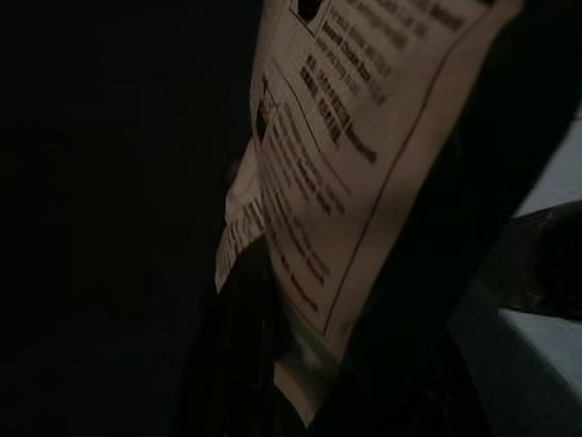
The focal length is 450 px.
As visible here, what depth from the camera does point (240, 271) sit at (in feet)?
0.270

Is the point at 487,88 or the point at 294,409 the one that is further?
the point at 294,409

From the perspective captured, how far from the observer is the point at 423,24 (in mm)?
57

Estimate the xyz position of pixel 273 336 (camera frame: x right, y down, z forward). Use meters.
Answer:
(-0.003, 0.020, 0.077)

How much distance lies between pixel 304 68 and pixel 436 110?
2.5 cm

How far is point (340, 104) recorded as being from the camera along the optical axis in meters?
0.063

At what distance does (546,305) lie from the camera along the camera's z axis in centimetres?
29.9

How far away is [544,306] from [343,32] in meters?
0.298

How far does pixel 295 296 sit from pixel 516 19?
1.91 inches

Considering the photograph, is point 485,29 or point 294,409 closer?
point 485,29

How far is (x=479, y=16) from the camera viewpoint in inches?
1.96

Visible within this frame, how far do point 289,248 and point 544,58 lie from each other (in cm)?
4.3

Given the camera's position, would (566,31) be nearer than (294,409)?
Yes

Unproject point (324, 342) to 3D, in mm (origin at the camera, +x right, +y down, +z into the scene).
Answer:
(5, 19, 70)

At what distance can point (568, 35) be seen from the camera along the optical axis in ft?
0.148

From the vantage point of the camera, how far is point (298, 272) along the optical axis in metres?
0.071

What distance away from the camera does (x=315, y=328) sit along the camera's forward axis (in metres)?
0.070

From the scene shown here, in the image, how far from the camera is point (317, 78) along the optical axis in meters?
0.068

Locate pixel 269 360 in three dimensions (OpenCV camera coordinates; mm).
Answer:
(-3, 22, 70)
